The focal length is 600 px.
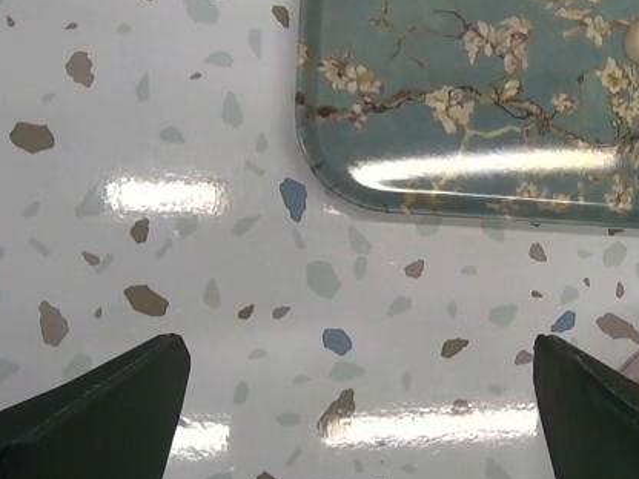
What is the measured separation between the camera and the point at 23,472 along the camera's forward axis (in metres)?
0.08

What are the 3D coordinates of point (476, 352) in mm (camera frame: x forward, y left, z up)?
(300, -81, -58)

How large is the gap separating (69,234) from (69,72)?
7.6 cm

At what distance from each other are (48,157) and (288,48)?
12.4 cm

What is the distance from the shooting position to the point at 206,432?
0.29 meters

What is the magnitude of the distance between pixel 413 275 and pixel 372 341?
0.04 meters

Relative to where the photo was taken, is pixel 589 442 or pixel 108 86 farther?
pixel 108 86

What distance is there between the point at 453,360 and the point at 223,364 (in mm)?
114

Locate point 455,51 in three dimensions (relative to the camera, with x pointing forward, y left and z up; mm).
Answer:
(301, -70, 96)

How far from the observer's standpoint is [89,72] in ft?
0.97

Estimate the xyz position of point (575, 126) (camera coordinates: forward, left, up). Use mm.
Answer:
(303, -135, 60)

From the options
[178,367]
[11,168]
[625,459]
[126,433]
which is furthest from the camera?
[11,168]

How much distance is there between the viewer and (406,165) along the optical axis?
0.30m

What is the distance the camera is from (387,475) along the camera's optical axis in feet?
0.96

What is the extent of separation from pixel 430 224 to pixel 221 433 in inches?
5.66

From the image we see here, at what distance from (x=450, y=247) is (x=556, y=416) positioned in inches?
7.17

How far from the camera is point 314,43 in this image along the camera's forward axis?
296 millimetres

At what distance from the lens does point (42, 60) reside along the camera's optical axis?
29.5cm

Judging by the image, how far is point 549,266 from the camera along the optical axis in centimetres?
30.4

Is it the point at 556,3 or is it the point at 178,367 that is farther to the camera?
the point at 556,3

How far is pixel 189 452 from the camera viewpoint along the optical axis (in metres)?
0.29

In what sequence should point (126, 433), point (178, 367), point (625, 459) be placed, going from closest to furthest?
point (625, 459)
point (126, 433)
point (178, 367)

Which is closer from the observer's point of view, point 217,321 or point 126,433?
point 126,433
